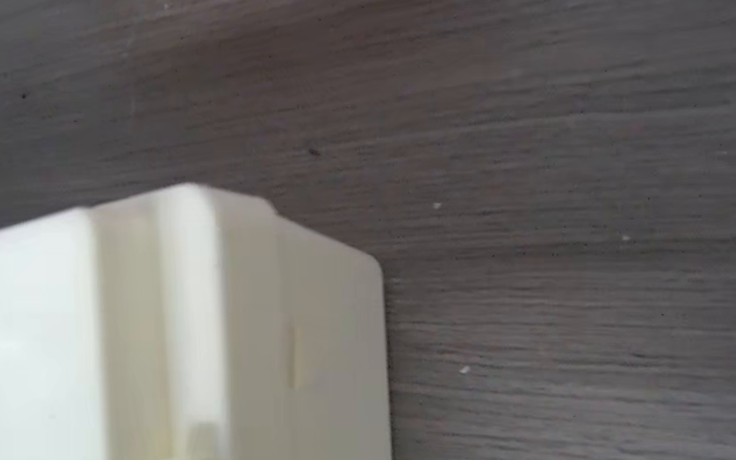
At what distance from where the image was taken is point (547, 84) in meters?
0.176

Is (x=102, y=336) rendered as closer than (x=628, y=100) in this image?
Yes

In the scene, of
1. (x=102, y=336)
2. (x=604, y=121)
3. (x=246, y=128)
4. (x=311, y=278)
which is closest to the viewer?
(x=102, y=336)

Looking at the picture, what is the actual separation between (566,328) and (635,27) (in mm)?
78

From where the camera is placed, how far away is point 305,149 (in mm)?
210

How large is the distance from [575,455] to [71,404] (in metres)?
0.124

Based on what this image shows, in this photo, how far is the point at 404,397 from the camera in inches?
7.17

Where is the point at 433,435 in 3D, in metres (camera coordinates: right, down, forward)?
(0.020, 0.058, 0.177)

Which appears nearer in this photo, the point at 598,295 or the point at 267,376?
the point at 267,376

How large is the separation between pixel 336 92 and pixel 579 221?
3.51 inches

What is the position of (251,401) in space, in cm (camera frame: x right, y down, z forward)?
(-2.3, 3.2, 11.8)

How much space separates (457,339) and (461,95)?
0.224 feet

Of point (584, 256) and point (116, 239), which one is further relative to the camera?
point (584, 256)

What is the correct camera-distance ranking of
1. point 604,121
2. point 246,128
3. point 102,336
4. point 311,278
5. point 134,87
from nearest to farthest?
point 102,336 → point 311,278 → point 604,121 → point 246,128 → point 134,87

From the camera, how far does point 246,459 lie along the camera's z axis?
0.376ft

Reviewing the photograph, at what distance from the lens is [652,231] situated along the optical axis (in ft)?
0.518

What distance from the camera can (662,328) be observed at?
15.3 centimetres

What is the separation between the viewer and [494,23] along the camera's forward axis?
185 millimetres

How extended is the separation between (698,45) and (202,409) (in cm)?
14.7

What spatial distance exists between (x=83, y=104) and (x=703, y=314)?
240mm

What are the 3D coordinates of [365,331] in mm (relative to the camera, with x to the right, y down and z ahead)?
(-1, 28, 172)

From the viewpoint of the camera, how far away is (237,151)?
222 mm

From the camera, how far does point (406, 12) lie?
0.199m
